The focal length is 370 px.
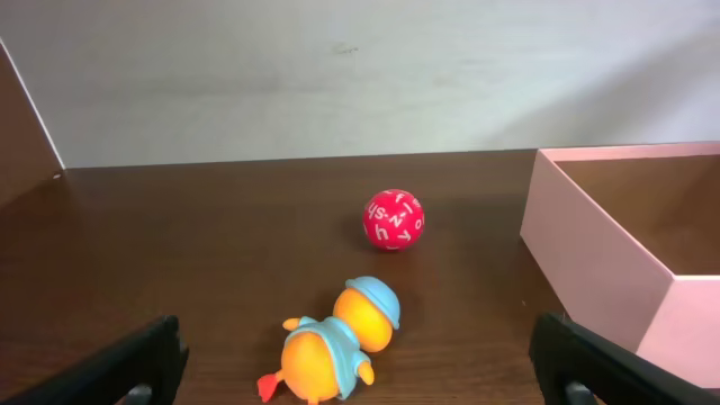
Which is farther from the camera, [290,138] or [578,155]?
[290,138]

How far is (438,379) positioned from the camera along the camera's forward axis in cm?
26.8

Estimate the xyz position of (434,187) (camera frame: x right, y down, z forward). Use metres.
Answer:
(0.106, -0.023, 0.528)

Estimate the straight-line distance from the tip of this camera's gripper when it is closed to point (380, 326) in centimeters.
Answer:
19.0

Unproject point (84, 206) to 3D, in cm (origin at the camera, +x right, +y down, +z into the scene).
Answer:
(-40.9, 0.4, 53.5)

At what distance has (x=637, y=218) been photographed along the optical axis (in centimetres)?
39.4

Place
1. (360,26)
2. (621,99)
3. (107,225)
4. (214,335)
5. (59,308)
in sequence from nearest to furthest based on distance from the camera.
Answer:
(214,335)
(59,308)
(107,225)
(360,26)
(621,99)

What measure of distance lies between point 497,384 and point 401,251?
0.560 feet

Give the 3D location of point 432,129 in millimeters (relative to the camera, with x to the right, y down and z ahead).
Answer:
(121, -125, 620)

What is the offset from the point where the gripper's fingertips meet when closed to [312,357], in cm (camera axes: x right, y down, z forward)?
(-3.1, 6.7, 14.3)

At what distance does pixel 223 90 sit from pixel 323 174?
8.48 inches

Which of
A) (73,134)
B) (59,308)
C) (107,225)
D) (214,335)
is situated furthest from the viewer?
(73,134)

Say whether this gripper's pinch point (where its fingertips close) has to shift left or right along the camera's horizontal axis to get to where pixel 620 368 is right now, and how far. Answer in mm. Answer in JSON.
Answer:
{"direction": "right", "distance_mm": 47}

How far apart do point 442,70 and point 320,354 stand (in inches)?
18.85

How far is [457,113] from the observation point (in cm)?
60.4

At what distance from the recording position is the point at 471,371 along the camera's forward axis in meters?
0.272

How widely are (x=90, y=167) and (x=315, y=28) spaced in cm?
48.7

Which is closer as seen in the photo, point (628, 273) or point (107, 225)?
point (628, 273)

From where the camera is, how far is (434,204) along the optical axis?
487 mm

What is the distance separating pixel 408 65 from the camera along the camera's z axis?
1.868 ft

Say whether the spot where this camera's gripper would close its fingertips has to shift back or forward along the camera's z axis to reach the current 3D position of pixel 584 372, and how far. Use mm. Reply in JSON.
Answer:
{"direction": "back", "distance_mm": 21}

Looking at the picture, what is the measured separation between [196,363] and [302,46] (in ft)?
1.502

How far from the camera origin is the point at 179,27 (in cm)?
54.8

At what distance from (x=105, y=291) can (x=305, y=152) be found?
1.200ft

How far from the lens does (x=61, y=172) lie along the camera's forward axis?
65.1 centimetres

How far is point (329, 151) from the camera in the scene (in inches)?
25.31

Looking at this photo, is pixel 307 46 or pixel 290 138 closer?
pixel 307 46
